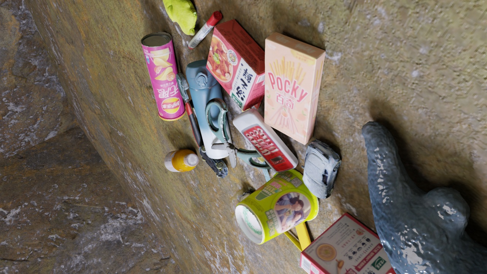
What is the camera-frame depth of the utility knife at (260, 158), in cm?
69.2
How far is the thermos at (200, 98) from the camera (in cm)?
73.2
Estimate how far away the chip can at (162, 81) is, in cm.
83.9
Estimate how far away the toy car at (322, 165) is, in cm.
56.0
